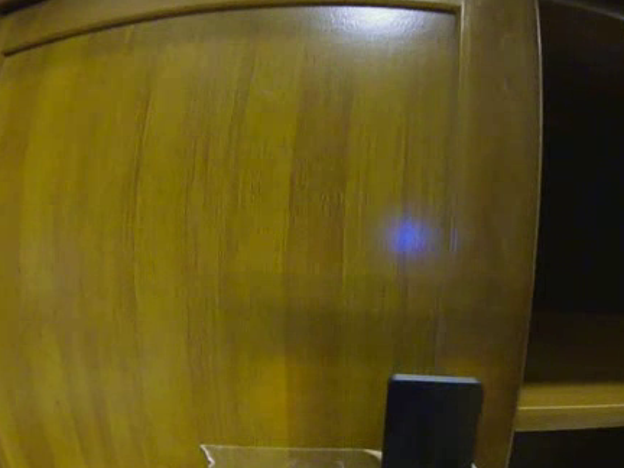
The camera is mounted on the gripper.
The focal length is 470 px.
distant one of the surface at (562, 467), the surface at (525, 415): surface at (562, 467)
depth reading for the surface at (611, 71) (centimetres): 23
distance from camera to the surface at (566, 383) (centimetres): 19
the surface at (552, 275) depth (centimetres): 43
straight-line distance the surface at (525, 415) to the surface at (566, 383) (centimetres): 5
